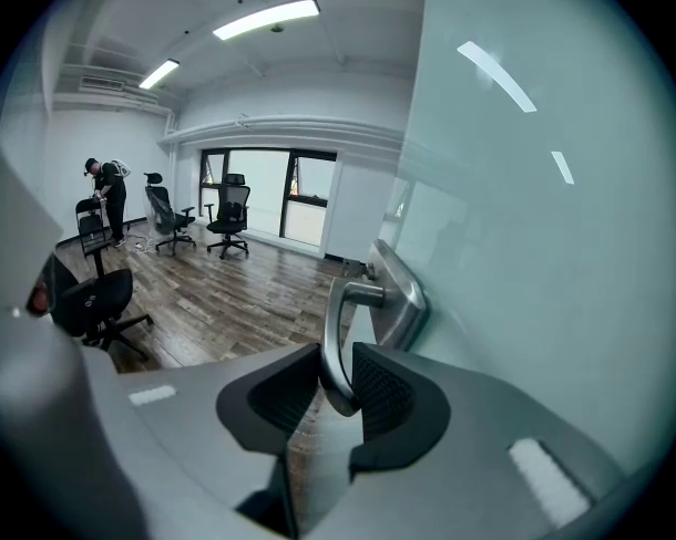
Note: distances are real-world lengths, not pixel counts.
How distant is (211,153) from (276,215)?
6.997ft

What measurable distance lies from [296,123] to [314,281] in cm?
206.8

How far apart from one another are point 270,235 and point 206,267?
1.396 m

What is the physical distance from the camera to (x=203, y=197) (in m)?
2.929

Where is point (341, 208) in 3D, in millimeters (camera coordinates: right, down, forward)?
(58, -904, 2362)

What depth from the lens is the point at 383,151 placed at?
1.928 metres

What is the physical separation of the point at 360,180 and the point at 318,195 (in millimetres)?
748

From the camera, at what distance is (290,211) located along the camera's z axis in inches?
107.84

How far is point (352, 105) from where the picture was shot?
5.417 feet

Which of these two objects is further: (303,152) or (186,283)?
(303,152)

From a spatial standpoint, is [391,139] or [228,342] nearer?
[228,342]

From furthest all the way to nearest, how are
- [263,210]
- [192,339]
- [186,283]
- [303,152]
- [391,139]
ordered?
[263,210], [303,152], [391,139], [186,283], [192,339]

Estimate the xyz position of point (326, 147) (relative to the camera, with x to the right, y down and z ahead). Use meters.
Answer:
(-0.165, -1.762, 2.064)

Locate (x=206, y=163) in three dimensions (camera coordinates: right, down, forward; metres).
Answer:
(-2.840, -2.270, 2.639)

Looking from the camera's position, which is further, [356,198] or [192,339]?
[356,198]

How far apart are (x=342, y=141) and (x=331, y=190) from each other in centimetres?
72.4

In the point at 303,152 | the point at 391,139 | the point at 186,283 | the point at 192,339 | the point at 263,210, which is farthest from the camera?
the point at 263,210

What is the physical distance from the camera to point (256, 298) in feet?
5.036

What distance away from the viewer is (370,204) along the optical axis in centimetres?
226.5

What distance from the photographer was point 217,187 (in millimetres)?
2787

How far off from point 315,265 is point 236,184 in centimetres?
168.6

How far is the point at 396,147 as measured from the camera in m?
1.838

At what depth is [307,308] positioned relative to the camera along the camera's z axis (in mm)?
1603
